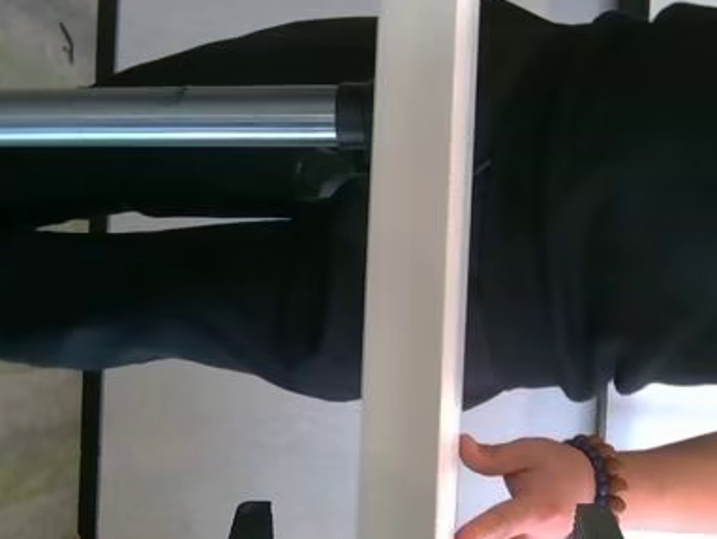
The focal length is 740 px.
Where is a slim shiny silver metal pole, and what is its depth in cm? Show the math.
Location: (280, 115)
Opposite edges: (61, 91), (61, 145)
Size in pixels = 145 - 91 = 54 px
Actual size ≈ 2.6 cm
Depth = focal length · actual size / size in pixels = 740 · 2.6 / 54 = 35.6 cm
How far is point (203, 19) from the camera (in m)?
1.42
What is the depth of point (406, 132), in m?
0.14
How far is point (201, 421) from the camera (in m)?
1.43
